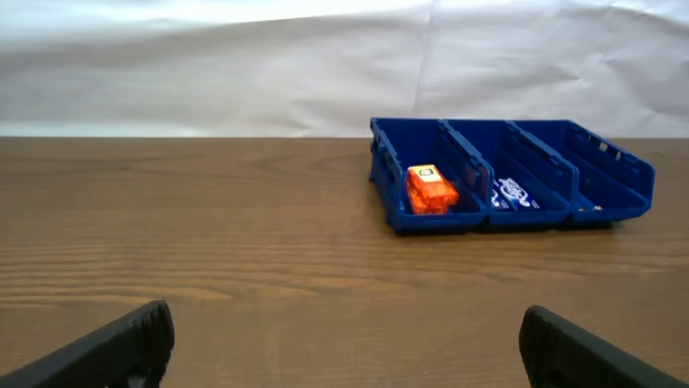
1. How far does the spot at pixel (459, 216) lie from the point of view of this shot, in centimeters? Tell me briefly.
Looking through the camera, the spot at pixel (459, 216) is about 38.1cm away.
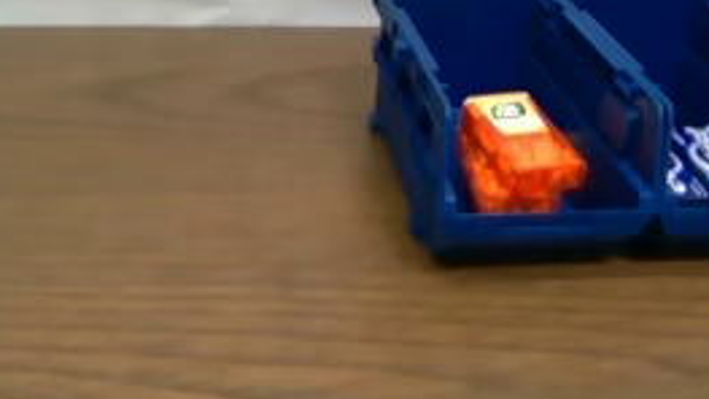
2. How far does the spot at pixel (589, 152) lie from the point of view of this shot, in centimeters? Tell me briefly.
Looking through the camera, the spot at pixel (589, 152) is about 42.9cm away.
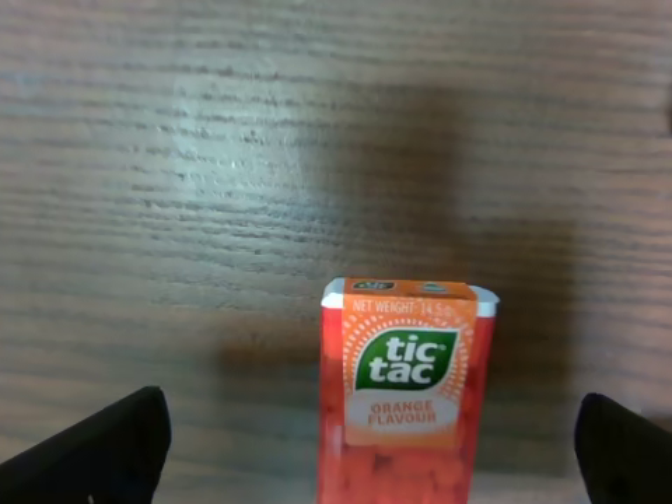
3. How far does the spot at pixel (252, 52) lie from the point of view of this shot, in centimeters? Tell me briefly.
Looking through the camera, the spot at pixel (252, 52) is about 10.2cm away.
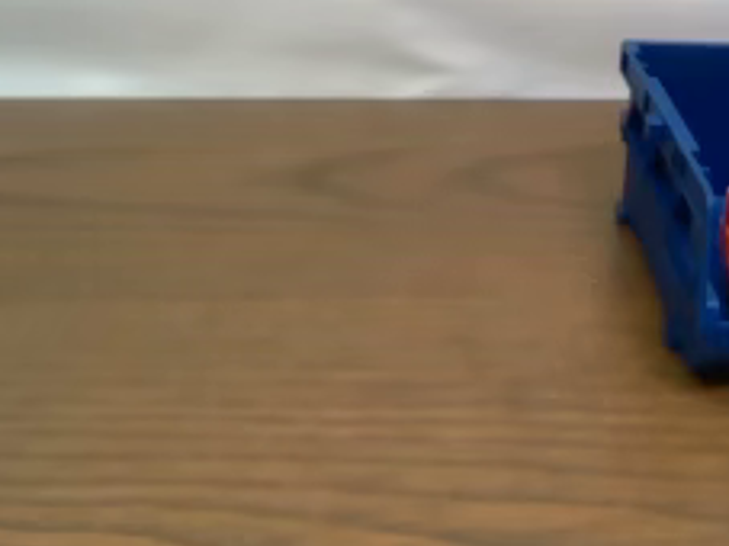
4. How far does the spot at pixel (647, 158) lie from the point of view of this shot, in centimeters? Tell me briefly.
Looking through the camera, the spot at pixel (647, 158) is about 42.5cm away.
